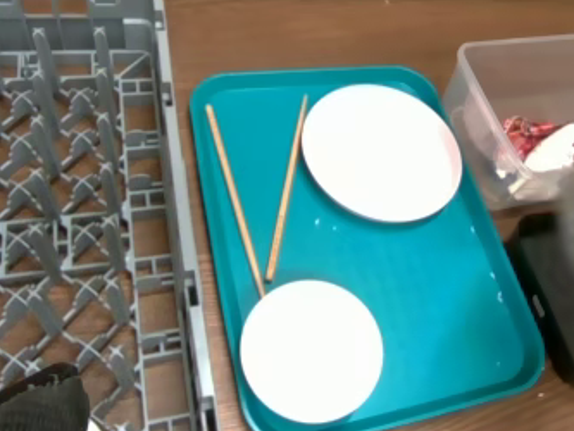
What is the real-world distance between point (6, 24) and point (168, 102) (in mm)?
203

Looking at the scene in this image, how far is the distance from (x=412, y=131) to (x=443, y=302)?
0.207 m

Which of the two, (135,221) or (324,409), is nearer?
(324,409)

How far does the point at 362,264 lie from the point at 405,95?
0.725 ft

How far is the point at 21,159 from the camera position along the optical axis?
0.555 meters

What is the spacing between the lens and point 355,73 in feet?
2.200

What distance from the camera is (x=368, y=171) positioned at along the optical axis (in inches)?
24.28

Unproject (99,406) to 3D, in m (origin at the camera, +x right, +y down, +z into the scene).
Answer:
(-0.146, 0.150, 0.468)

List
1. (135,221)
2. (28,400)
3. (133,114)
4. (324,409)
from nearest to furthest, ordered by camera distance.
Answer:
(28,400) → (324,409) → (135,221) → (133,114)

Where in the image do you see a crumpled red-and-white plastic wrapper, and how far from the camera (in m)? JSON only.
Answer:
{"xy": [531, 137], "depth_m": 0.650}

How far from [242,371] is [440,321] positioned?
0.200 meters

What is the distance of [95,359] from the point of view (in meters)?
0.488

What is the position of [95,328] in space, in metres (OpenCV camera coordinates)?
(-0.160, 0.095, 0.502)

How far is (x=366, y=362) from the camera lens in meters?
0.475

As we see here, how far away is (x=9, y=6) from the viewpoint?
0.564 metres

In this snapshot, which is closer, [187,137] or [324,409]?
[324,409]

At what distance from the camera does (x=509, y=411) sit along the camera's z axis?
1.696 ft

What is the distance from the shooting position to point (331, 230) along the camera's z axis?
581mm
